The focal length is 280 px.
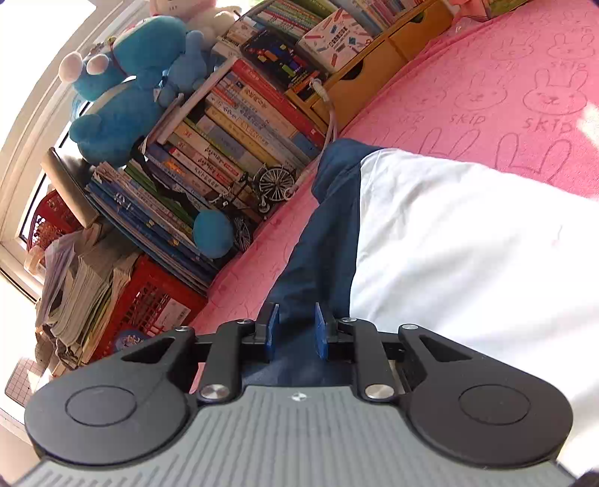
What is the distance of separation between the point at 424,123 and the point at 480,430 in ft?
1.346

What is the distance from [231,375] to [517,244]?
14.0cm

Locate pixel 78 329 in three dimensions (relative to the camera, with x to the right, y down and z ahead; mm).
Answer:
(-419, 163, 391)

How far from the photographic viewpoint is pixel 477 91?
11.91 inches

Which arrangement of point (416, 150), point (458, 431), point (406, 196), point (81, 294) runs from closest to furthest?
point (458, 431) < point (406, 196) < point (416, 150) < point (81, 294)

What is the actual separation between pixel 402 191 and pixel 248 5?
656mm

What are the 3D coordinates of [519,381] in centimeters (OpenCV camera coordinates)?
(5.8, 3.6, 4.9)

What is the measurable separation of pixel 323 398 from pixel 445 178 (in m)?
0.165

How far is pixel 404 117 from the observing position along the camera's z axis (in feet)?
1.369

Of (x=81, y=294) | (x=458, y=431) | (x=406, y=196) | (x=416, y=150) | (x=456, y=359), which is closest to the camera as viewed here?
(x=458, y=431)

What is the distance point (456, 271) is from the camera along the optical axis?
0.127m

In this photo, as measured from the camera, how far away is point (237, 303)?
420 mm

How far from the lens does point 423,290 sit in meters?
0.136

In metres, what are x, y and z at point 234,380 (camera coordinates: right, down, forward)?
(-0.016, 0.035, 0.065)

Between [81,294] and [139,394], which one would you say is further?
[81,294]

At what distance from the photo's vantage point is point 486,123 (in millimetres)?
250

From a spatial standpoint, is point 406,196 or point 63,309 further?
point 63,309

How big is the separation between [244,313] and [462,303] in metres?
0.314

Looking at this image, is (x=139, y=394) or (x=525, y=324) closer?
(x=139, y=394)

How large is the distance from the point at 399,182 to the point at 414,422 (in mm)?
180

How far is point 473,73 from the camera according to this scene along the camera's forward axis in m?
0.337

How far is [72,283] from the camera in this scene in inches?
14.84

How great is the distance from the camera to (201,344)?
0.089m
